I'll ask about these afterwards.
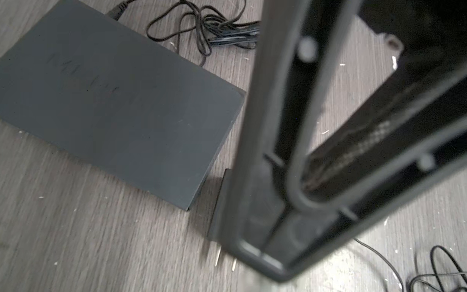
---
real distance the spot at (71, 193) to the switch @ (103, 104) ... 6 cm
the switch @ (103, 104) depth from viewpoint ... 20 cm
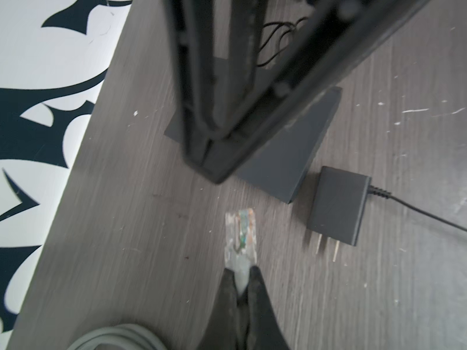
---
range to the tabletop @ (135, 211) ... 26 cm
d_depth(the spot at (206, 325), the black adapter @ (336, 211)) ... 5 cm
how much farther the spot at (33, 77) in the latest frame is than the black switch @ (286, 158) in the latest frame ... 14 cm
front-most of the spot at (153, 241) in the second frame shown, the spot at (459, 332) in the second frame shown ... the spot at (459, 332) in the second frame shown
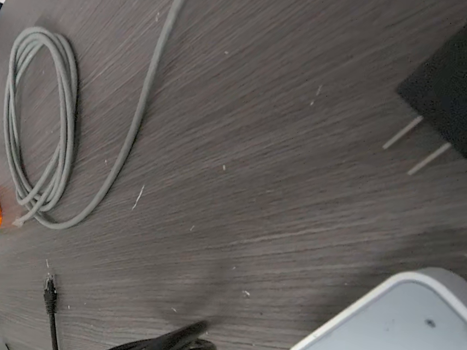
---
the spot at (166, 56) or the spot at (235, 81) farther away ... the spot at (166, 56)
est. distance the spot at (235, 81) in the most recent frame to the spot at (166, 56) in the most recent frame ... 7 cm
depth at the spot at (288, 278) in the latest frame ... 21 cm
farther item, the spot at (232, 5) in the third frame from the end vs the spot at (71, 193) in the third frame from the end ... the spot at (232, 5) in the third frame from the end
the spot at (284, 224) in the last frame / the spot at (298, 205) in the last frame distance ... 1 cm
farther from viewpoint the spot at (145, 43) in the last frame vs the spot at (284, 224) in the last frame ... the spot at (145, 43) in the last frame
